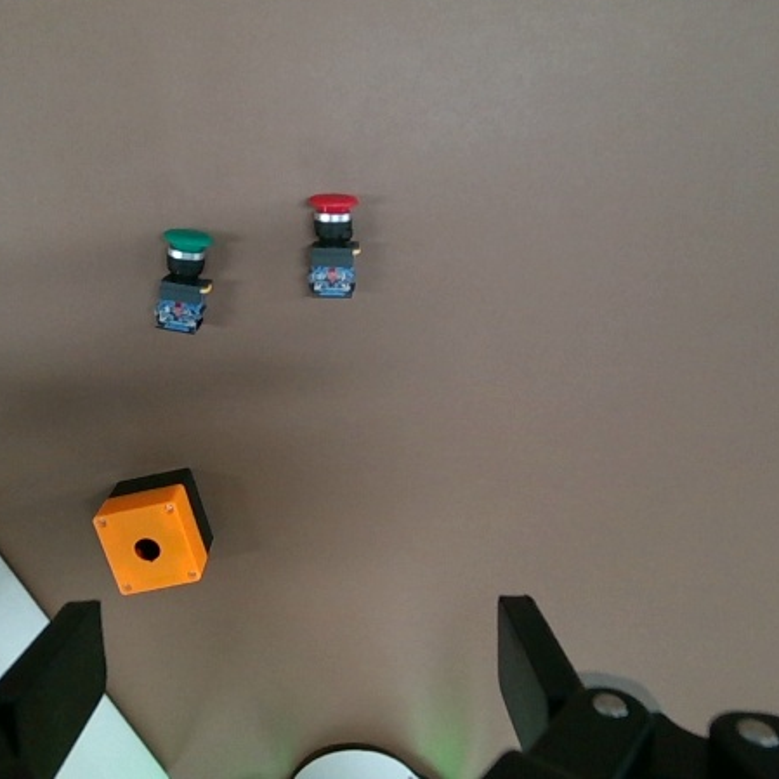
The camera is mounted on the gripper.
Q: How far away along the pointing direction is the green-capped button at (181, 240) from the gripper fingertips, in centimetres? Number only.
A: 37.1
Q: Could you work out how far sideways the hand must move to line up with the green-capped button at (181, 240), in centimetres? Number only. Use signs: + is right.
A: -11.3
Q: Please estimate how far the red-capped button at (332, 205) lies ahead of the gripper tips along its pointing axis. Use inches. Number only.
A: 14.4
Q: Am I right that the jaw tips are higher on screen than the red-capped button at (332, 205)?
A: no
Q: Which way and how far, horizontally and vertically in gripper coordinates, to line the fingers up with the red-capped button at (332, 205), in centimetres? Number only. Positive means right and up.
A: (0.4, 14.0)
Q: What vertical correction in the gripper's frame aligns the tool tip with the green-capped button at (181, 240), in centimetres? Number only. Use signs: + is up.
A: 11.4
